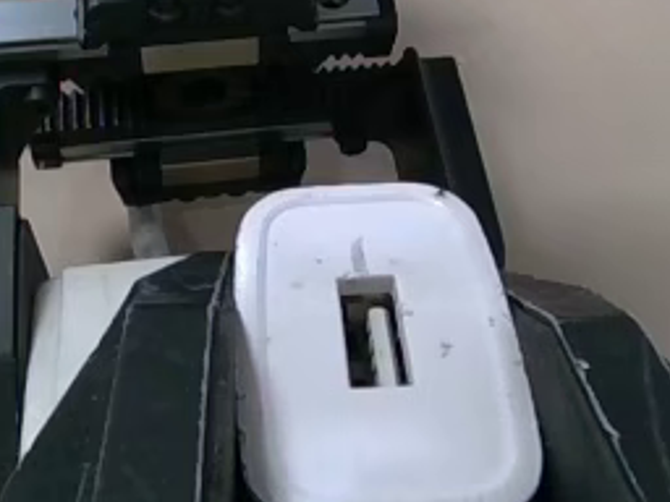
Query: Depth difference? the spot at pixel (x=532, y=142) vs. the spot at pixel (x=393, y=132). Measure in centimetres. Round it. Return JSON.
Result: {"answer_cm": 6}
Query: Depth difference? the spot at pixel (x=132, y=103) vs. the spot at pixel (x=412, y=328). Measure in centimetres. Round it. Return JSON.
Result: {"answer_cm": 9}
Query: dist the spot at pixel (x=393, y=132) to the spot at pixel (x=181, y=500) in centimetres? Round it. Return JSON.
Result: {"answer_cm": 12}
